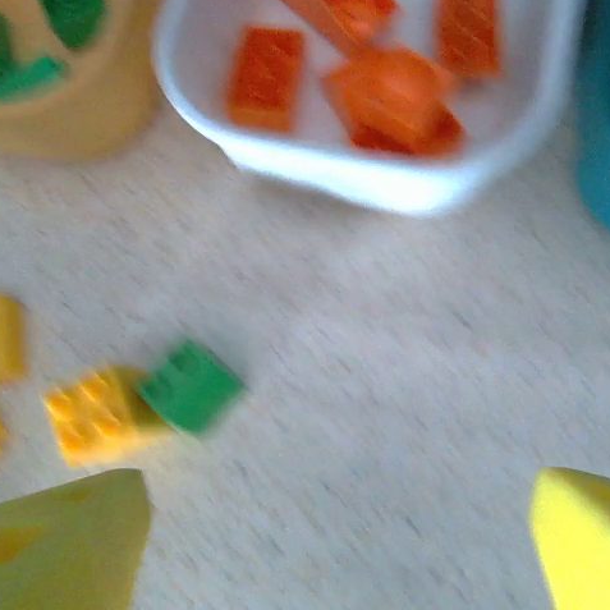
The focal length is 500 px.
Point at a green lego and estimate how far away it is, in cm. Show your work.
Pixel: (192, 386)
Endpoints: (162, 417), (219, 360)
Apparent span = √((219 - 162)² + (417 - 360)²) = 81 px
Actual span ≈ 3.3 cm
Distance from the camera = focal length × actual span / apparent span = 500 × 3.3 / 81 = 20.4 cm
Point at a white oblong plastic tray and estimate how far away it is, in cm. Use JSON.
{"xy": [186, 24], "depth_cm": 21.5}
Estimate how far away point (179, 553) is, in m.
0.23
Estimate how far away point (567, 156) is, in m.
0.25
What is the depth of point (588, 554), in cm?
7.5
